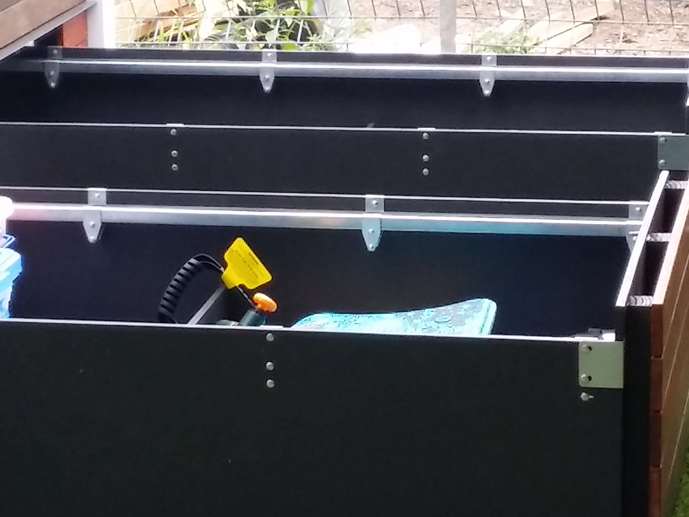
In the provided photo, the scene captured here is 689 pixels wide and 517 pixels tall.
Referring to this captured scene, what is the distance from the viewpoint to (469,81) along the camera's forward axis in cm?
542

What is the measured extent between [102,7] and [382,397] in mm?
3413

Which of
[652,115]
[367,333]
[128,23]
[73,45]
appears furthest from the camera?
[128,23]

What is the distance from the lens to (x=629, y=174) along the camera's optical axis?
4.71m

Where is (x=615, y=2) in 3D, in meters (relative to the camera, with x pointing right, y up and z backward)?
(1.36, 1.29, -9.00)

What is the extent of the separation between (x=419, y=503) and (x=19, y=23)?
2.75m

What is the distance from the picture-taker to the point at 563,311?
13.6ft

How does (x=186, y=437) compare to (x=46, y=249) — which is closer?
(x=186, y=437)

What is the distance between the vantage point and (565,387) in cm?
330

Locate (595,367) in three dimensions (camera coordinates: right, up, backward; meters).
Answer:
(0.46, -0.20, -3.28)

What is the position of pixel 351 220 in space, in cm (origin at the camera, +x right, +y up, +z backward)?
(1, 9, -403)

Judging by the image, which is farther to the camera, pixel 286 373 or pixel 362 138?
pixel 362 138

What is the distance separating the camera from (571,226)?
3.95 m

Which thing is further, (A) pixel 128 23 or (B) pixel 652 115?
(A) pixel 128 23

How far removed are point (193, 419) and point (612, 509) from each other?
2.66ft

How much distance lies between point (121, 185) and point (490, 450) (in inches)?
70.4

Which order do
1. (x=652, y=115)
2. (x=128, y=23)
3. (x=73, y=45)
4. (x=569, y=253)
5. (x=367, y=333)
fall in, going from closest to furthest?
(x=367, y=333)
(x=569, y=253)
(x=652, y=115)
(x=73, y=45)
(x=128, y=23)

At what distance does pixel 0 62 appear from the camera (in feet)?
18.2

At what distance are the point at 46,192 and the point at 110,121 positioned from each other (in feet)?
4.58

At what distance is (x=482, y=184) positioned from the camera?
4.73m

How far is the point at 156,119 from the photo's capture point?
18.3ft

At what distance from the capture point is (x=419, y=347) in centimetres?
333

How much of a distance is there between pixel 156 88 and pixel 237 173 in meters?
0.88
